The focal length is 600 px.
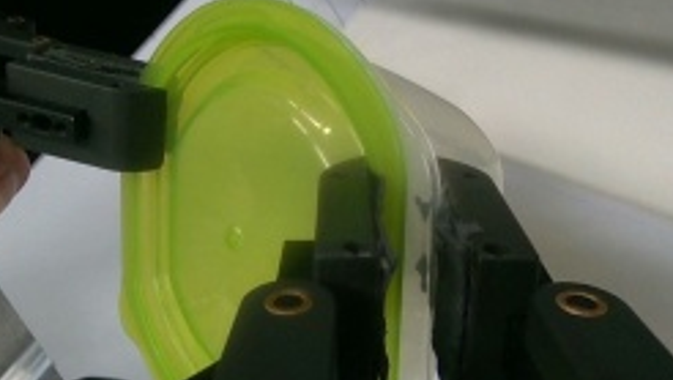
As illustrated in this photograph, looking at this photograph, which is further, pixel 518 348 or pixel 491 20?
pixel 491 20

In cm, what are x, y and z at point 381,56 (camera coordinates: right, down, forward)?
(3.0, -9.0, 39.8)

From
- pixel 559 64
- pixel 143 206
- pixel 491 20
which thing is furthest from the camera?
pixel 491 20

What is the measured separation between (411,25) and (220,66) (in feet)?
0.894

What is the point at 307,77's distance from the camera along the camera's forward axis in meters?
0.131

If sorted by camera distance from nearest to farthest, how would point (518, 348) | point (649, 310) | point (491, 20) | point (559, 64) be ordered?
point (518, 348), point (649, 310), point (559, 64), point (491, 20)

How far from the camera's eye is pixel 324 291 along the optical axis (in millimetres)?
74

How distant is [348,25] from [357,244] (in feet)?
1.230

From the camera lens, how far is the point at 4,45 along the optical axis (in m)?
0.175

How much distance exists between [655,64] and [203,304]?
26.2 centimetres

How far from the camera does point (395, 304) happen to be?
101 mm

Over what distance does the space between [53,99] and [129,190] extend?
0.036m

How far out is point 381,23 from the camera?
0.416 meters

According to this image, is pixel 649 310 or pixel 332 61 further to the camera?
pixel 649 310

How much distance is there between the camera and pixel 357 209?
0.297 feet

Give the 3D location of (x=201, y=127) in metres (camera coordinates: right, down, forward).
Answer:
(-0.037, -0.017, 0.161)

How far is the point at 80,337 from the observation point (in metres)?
0.411

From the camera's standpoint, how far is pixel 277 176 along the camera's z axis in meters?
0.141

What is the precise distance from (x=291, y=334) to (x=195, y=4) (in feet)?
1.829

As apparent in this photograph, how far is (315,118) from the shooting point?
13.1 cm

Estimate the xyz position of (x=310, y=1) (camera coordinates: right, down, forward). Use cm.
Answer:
(-2.1, -15.6, 48.9)

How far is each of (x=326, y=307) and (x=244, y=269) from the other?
3.50 inches

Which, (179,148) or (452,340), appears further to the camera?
(179,148)
